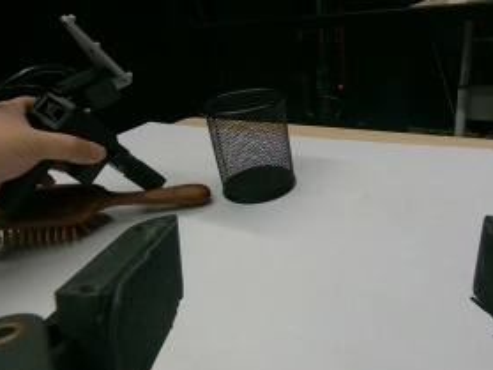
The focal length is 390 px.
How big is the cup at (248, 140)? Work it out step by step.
Actual size ≈ 12.1 cm
Opposite edges: (243, 91), (255, 202)
Apparent size = √((255 - 243)² + (202 - 91)²) = 112 px
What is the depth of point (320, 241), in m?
0.33
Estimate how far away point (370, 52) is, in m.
1.93
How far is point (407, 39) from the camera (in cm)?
184.8
